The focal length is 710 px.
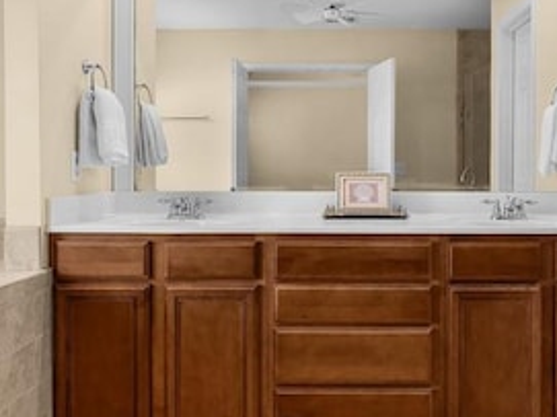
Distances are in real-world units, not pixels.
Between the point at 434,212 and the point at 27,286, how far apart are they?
63.9 inches

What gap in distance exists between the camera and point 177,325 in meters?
2.55

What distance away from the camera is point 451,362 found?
2469 mm

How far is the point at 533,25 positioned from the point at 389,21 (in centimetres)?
62

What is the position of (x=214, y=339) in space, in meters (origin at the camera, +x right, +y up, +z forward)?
(-0.21, -0.46, 2.54)

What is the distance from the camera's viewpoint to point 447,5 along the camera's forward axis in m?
2.99

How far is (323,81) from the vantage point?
3.03 metres

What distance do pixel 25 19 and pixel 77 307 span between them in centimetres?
99

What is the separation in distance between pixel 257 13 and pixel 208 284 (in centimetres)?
123

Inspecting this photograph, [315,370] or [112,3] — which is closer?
[315,370]

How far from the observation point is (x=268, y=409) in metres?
2.53

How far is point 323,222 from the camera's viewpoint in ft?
8.40

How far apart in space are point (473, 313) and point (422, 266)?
0.81 ft

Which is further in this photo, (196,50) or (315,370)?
(196,50)

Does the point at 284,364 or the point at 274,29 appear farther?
the point at 274,29

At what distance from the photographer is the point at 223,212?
310 centimetres

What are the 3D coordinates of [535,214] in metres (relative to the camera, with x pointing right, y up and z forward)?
(1.09, -0.03, 2.93)

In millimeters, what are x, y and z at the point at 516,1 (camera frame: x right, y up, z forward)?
(1021, 887, 2931)

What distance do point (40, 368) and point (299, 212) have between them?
3.88 ft

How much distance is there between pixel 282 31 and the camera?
3051 mm

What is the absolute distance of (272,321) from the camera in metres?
2.52
